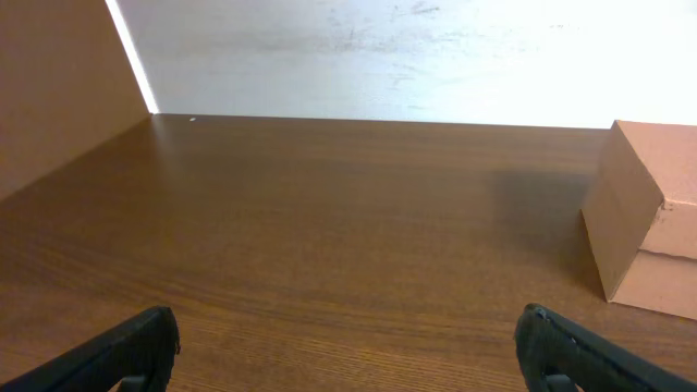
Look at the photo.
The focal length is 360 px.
Aligning the TCP with the box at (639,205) requires a shift to the right.
The box is at a depth of 250 millimetres.
